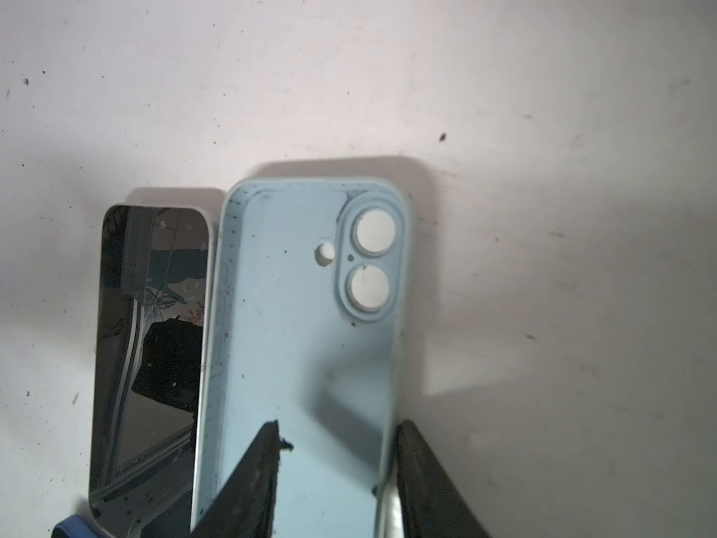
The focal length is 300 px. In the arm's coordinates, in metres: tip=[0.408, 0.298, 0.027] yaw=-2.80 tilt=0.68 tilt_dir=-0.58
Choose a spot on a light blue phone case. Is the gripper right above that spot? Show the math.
Light blue phone case: at (304, 357)
Where the gripper would land: (347, 422)
Error right in the picture ~ -0.016 m
Error up in the picture ~ 0.020 m
Picture right, in the arm's axes = (cos(yaw), sin(yaw)) = (cos(-2.80), sin(-2.80)) = (-0.942, -0.335)
Picture up, in the arm's axes = (-sin(yaw), cos(yaw)) = (0.335, -0.942)
Move = error right * picture right + error up * picture up = -0.016 * (-0.942, -0.335) + 0.020 * (0.335, -0.942) = (0.022, -0.013) m
Target = tip + move = (0.408, 0.298) + (0.022, -0.013) = (0.430, 0.285) m
Length of the move = sqrt(0.022**2 + (-0.013)**2) = 0.026 m
Lined up (within 0.02 m)? 0.026 >= 0.02, so no
